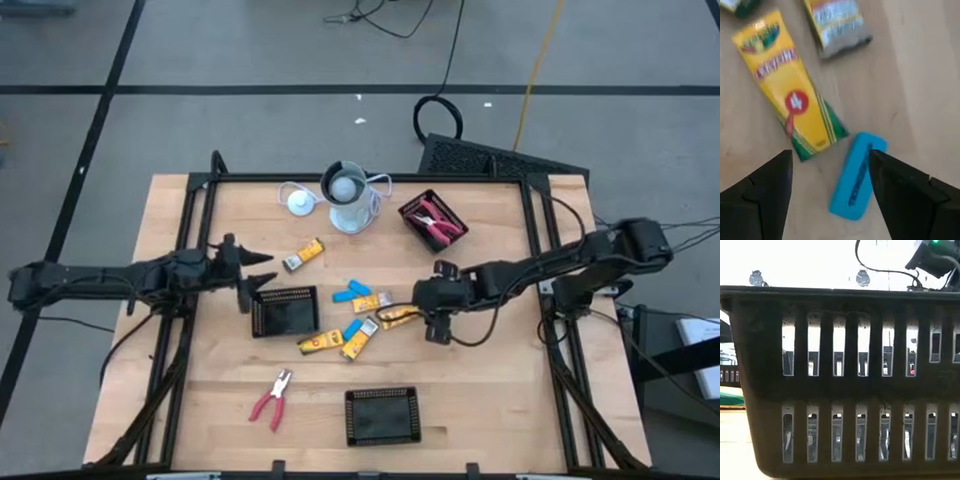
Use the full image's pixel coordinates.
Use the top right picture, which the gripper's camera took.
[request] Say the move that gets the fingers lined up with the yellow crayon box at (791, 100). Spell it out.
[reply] left two centimetres and up two centimetres
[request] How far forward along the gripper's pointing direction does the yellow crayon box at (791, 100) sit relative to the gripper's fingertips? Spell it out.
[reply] three centimetres
